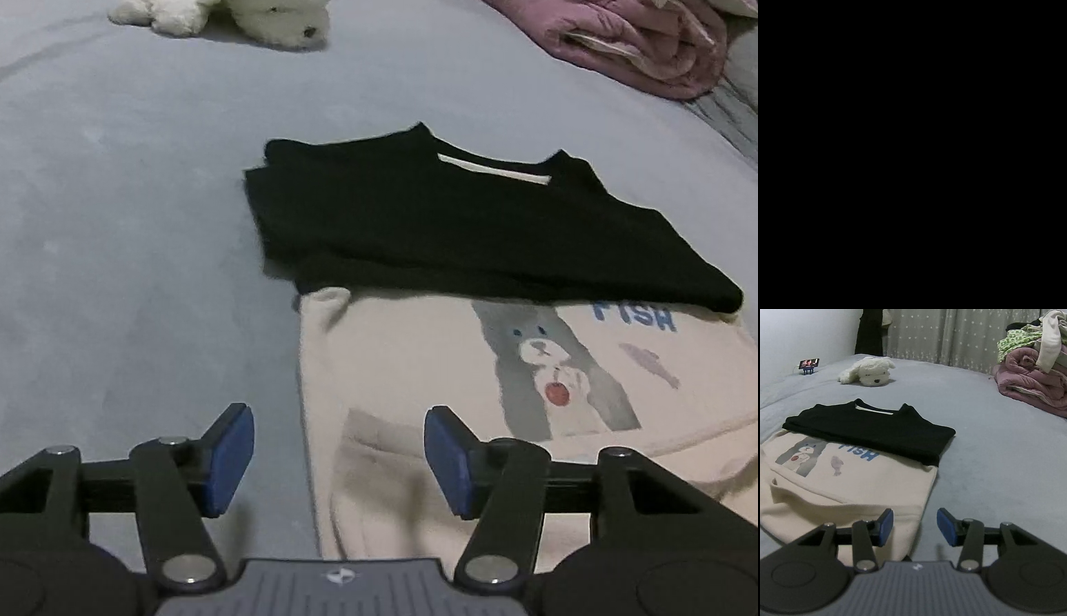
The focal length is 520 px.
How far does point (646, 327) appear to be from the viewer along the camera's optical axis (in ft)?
1.060

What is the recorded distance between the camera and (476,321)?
27.9 cm

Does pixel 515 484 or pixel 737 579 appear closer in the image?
pixel 737 579

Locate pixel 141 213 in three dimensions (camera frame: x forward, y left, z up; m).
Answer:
(0.266, 0.134, 0.053)

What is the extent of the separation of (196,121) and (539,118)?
410mm

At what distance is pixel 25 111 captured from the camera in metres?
0.305

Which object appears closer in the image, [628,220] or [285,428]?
[285,428]

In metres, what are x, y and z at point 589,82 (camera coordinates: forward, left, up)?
(0.816, -0.387, 0.403)

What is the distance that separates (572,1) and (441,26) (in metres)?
0.331

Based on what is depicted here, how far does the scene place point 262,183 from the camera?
0.976 ft

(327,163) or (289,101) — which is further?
(289,101)

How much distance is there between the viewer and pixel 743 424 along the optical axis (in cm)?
28.0

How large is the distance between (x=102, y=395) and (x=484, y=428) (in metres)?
0.168

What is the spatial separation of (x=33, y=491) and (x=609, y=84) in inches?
41.57

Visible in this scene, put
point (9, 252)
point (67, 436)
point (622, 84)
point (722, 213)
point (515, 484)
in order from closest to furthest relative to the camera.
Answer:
1. point (515, 484)
2. point (67, 436)
3. point (9, 252)
4. point (722, 213)
5. point (622, 84)

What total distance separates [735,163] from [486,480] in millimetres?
996

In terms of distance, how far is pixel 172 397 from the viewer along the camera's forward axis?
0.197 meters

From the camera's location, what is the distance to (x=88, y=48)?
0.408 metres

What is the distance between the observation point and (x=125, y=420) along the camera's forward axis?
0.183 meters

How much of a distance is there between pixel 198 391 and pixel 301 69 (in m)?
0.389

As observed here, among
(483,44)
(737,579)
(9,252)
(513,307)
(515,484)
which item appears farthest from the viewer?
(483,44)

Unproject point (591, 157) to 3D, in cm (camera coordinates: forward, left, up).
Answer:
(53.5, -24.5, 16.9)

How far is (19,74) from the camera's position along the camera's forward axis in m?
0.341
